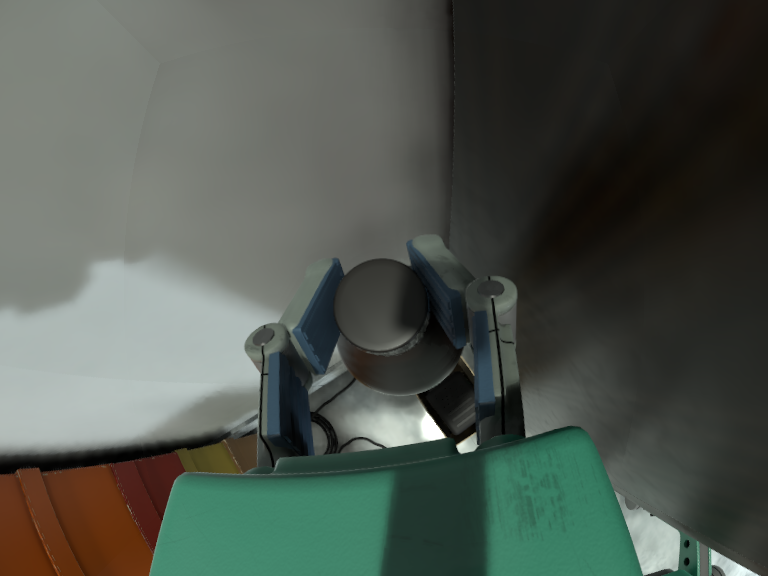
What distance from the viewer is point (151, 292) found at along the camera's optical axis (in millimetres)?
161

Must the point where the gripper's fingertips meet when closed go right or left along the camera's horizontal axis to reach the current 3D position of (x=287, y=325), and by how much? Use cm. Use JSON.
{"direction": "left", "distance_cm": 2.8}

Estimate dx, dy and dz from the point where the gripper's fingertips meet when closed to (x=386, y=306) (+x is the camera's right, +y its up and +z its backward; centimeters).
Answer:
(0.3, -0.7, 1.4)

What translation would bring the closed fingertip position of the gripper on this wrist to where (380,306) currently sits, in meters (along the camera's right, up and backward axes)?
(0.001, -0.007, 0.014)

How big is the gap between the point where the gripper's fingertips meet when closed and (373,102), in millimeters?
93

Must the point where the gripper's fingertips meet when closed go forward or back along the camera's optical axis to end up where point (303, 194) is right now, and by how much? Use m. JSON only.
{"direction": "forward", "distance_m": 0.051}

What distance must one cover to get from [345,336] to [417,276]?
0.106ft

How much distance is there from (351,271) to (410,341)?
0.107 feet

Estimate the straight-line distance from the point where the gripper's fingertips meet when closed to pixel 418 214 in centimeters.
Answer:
17.2

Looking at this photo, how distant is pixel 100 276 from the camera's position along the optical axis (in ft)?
0.408

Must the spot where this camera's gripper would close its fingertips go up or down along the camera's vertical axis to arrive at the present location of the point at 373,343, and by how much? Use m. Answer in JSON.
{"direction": "down", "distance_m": 0.020}

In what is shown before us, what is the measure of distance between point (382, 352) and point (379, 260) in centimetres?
3.2

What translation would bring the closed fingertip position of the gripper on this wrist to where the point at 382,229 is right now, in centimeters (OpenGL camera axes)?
(0.1, 4.7, -14.2)

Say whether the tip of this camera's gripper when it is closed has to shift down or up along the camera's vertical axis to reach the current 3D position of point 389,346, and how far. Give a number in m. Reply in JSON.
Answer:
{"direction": "down", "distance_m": 0.021}

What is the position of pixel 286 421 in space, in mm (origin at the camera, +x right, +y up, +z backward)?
(-23, -32, -73)

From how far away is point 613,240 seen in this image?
0.104 metres

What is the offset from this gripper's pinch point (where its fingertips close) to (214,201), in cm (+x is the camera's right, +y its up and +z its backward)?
(-8.0, 4.0, -1.4)

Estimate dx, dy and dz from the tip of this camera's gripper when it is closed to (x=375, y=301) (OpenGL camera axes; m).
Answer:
(-0.001, -0.006, 0.013)

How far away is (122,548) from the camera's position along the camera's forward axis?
0.210 meters

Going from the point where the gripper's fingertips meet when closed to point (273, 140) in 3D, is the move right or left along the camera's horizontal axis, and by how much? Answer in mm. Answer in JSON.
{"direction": "left", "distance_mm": 48}
